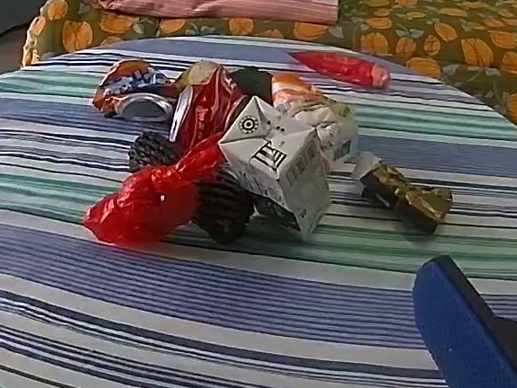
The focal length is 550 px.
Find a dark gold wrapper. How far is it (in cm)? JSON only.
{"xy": [402, 197], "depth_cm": 40.3}
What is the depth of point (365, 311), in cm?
33.3
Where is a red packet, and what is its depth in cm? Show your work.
Location: (339, 70)
Edge pixels: (291, 54), (388, 79)
Size in pixels = sqrt((388 - 291)^2 + (79 - 54)^2) = 100 px
Real size ≈ 11.8 cm
Depth = focal length * real size / size in pixels = 550 * 11.8 / 100 = 64.9 cm
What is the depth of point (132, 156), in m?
0.431
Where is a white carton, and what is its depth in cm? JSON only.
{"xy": [276, 165], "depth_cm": 30.8}
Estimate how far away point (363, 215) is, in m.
0.418
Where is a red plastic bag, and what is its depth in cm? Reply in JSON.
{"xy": [142, 207], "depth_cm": 37.0}
